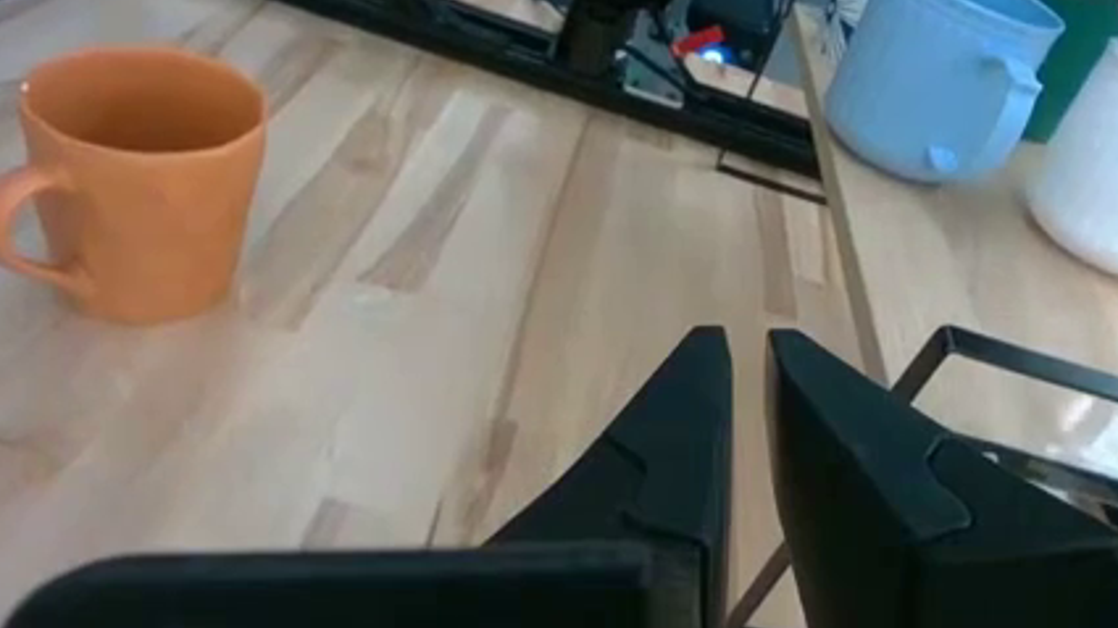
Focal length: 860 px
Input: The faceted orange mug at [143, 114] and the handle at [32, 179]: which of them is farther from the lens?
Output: The faceted orange mug.
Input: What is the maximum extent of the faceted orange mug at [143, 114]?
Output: 11.7 cm.
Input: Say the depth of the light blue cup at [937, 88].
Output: 37.2 cm.
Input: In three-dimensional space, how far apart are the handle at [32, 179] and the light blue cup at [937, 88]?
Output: 35.5 cm.
